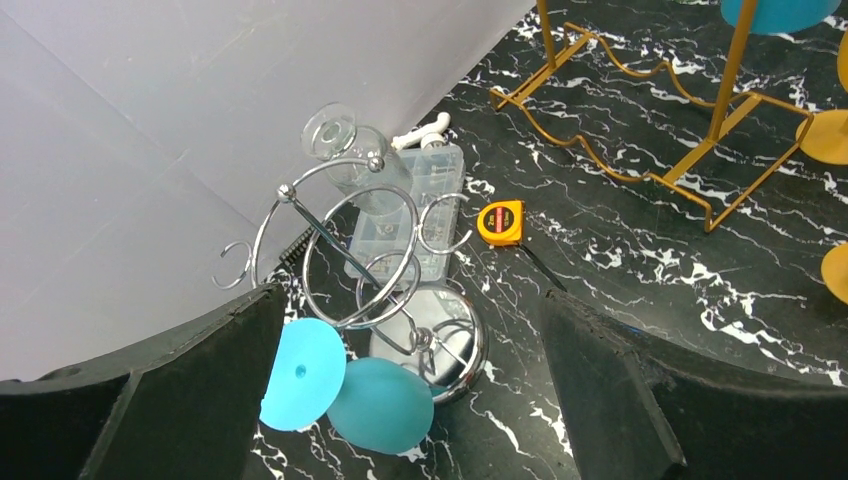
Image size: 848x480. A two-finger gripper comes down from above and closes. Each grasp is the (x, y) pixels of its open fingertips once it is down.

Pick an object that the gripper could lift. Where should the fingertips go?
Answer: [[473, 236], [534, 212]]

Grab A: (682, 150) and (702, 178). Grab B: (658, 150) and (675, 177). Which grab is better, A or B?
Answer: A

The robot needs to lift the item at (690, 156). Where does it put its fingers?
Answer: [[681, 152], [694, 196]]

